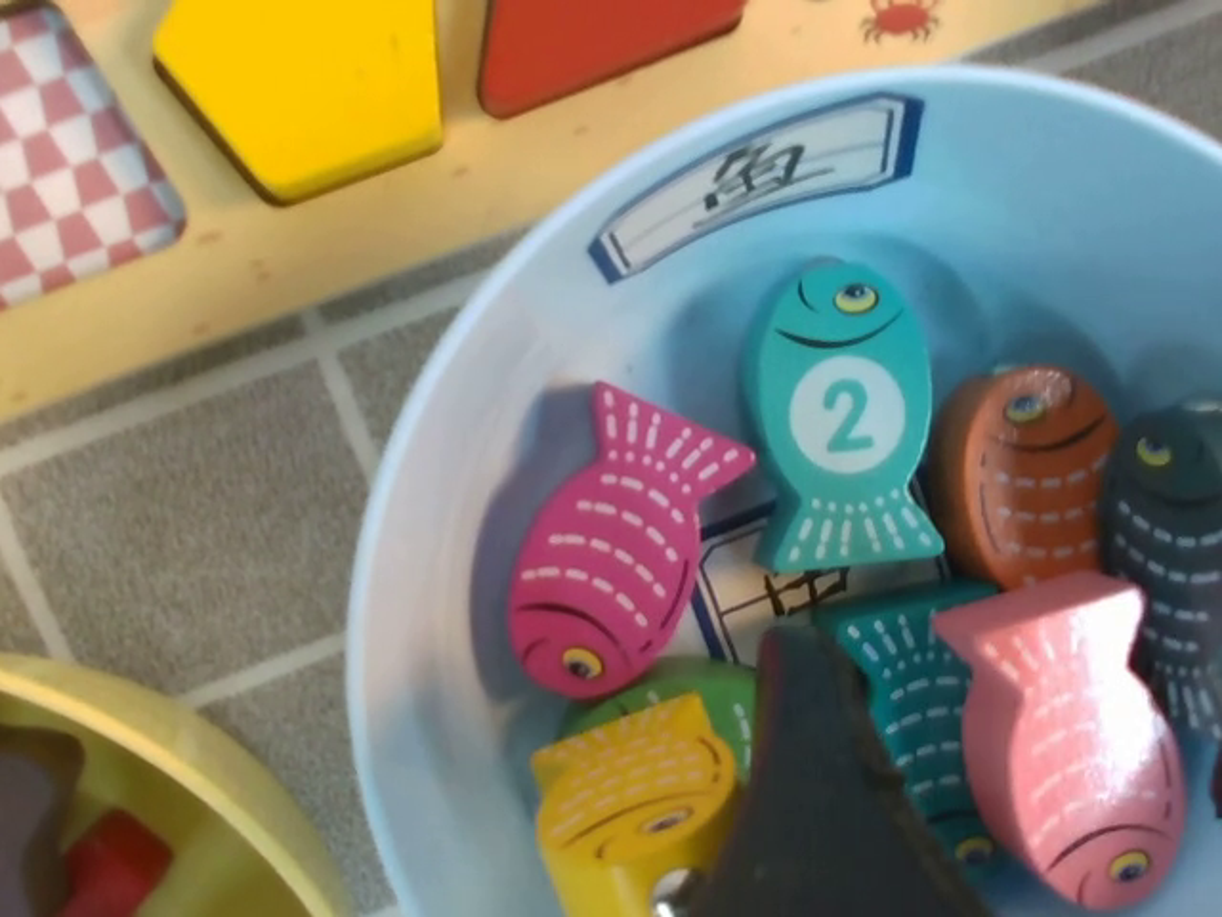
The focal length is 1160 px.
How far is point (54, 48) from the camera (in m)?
0.154
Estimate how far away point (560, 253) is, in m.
0.122
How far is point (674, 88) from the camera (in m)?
0.159
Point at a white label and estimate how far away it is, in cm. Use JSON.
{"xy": [755, 182], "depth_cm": 13.3}
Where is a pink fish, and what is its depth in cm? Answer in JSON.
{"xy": [1060, 736], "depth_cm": 14.2}
